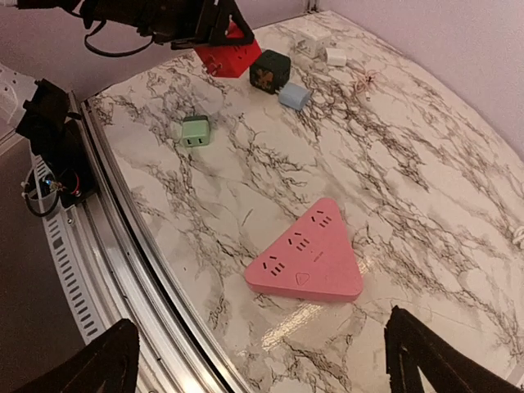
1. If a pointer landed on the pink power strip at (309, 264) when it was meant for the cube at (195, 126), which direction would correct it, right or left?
Left.
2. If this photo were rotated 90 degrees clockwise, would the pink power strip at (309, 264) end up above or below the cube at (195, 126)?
Below.
